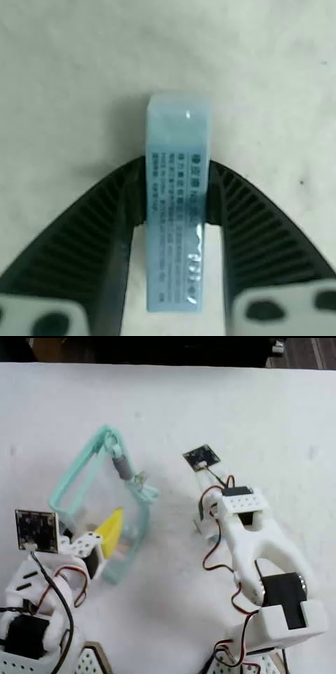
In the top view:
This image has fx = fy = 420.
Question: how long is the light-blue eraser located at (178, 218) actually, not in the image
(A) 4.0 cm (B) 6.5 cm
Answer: B

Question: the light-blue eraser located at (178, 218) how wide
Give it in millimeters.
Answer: 16 mm.

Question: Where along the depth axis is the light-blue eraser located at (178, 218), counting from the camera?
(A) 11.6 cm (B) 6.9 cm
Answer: A

